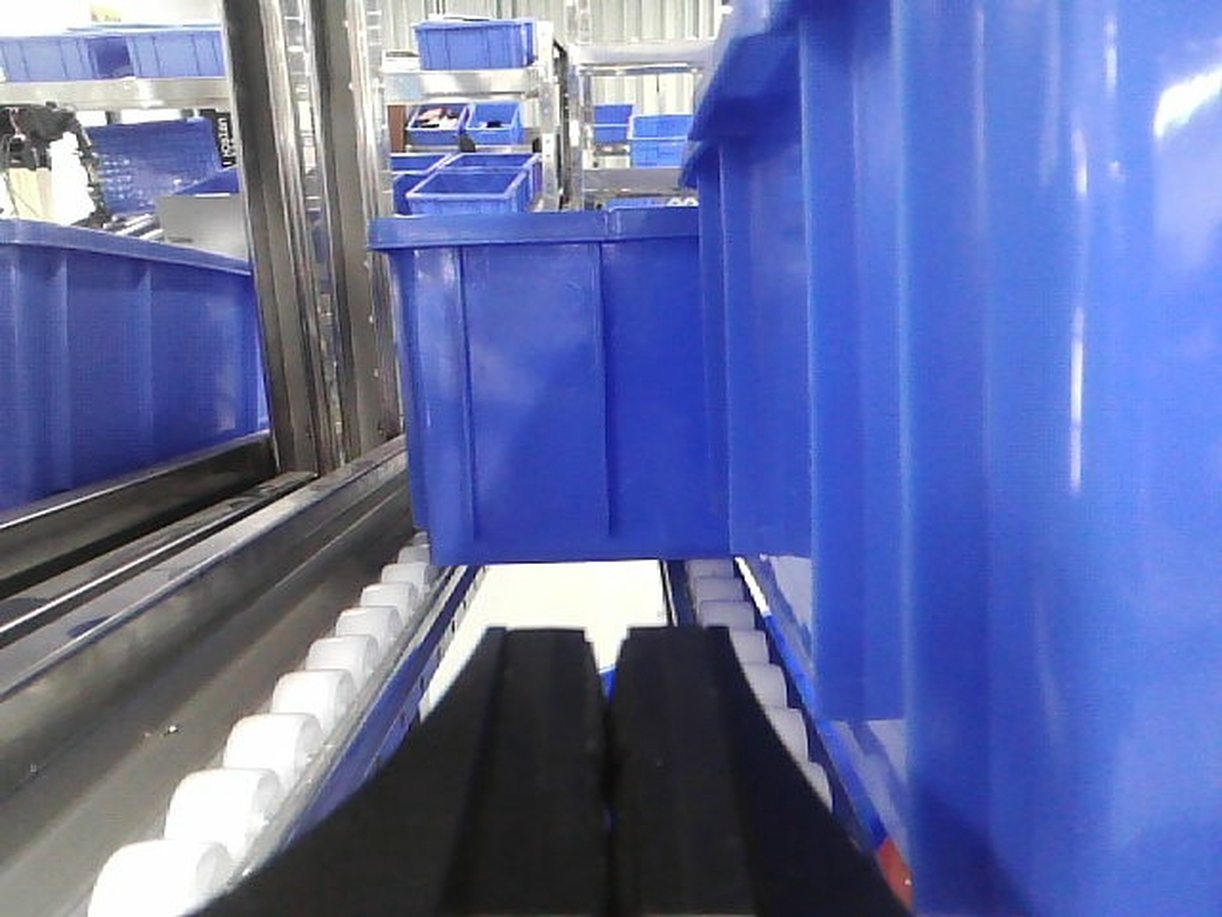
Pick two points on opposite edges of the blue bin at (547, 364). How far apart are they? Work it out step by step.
Physical span: about 17.5 cm
Opposite edges: (543, 215), (554, 560)
Span in pixels = sqrt((554 - 543)^2 + (560 - 215)^2) = 345 px
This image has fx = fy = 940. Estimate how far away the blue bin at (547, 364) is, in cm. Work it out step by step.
Depth = focal length * physical span / span in pixels = 940 * 17.5 / 345 = 47.7 cm
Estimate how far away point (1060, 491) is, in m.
0.127
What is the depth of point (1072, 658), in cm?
12.8
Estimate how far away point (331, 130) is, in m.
0.819
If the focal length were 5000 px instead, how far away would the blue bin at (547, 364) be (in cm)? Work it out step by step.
Depth = focal length * physical span / span in pixels = 5000 * 17.5 / 345 = 253.6 cm
